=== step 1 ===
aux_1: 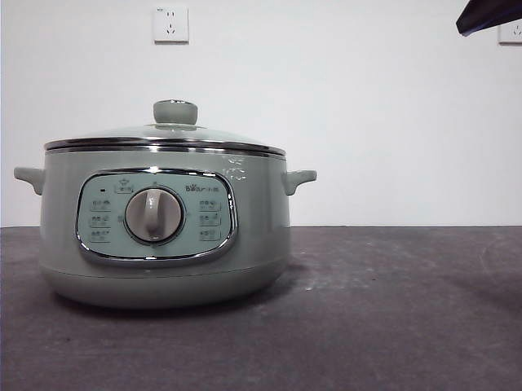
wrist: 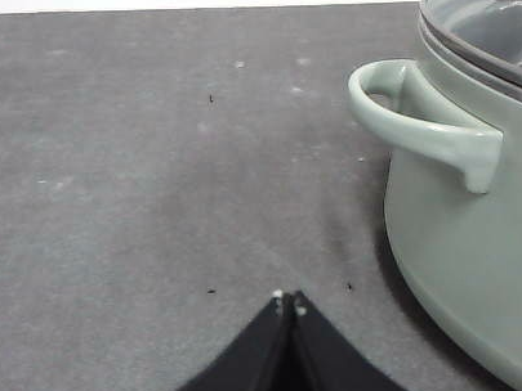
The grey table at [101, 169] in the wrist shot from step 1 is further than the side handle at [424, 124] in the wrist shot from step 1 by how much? 0.220 metres
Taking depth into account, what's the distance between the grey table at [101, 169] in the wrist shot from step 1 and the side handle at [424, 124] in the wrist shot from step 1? 0.276 metres
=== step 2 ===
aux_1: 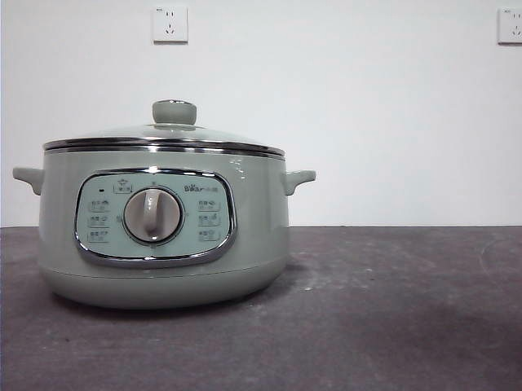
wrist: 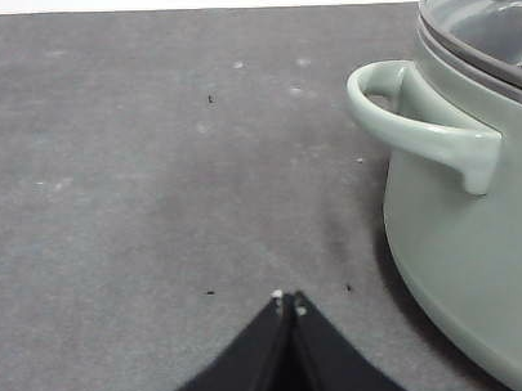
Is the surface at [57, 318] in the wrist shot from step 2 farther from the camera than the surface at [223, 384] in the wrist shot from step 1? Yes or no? yes
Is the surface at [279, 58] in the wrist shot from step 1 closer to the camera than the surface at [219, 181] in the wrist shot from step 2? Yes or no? no
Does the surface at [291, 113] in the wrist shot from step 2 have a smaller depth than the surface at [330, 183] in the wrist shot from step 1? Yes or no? no
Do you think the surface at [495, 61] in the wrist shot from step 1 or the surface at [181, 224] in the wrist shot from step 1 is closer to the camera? the surface at [495, 61] in the wrist shot from step 1
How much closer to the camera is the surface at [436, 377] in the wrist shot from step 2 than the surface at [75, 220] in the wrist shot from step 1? 0.108 metres
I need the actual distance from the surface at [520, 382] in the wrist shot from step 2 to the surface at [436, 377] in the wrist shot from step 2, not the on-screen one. 0.043 metres
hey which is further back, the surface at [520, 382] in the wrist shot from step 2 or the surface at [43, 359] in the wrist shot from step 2 the surface at [43, 359] in the wrist shot from step 2
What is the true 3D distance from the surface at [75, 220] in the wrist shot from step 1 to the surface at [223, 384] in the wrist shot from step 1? 0.296 metres
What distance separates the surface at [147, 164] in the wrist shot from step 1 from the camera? 0.421 metres
